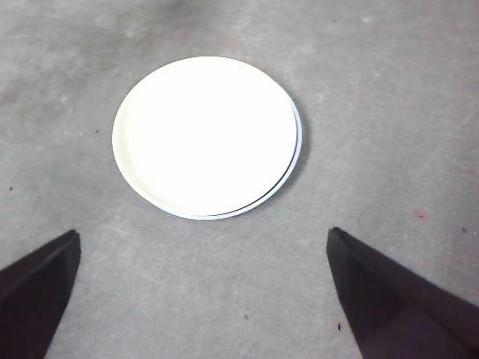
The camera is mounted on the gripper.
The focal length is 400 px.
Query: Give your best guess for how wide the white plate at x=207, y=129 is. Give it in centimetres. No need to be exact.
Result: approximately 20 cm
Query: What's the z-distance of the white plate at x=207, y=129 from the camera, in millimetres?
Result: approximately 473 mm
